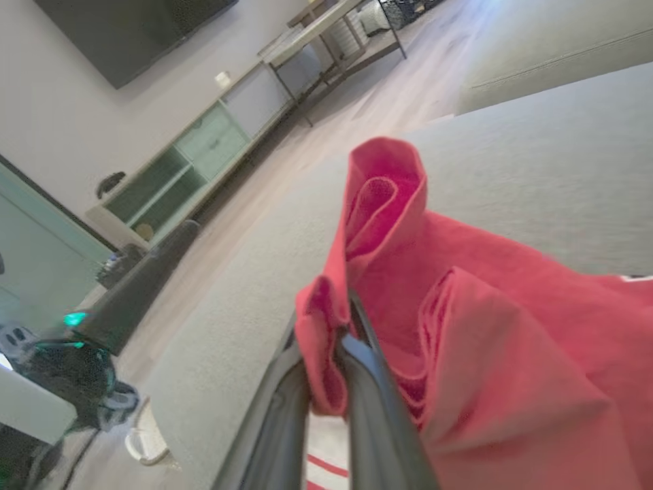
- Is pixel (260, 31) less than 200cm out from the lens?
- No.
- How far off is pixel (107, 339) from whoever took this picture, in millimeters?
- Approx. 227mm.
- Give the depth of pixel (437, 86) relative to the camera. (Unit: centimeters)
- Approx. 158.2cm.
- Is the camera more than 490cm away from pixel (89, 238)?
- No.
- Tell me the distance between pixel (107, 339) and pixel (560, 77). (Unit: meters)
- Approx. 0.603m.
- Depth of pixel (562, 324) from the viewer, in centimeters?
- Approx. 13.2cm.
